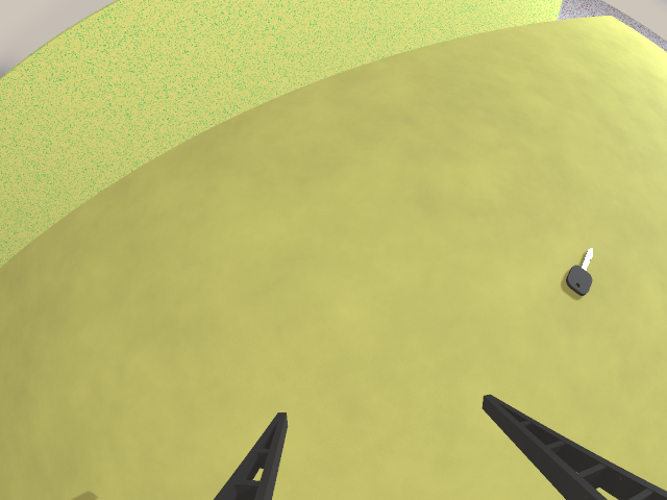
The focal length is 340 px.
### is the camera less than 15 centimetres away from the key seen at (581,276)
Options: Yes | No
No

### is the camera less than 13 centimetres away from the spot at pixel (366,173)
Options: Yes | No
No

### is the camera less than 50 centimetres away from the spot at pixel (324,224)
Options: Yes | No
Yes

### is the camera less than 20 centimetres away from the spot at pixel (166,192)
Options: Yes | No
No

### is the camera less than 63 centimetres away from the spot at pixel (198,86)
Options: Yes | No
Yes

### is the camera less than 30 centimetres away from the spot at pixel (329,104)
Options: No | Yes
No

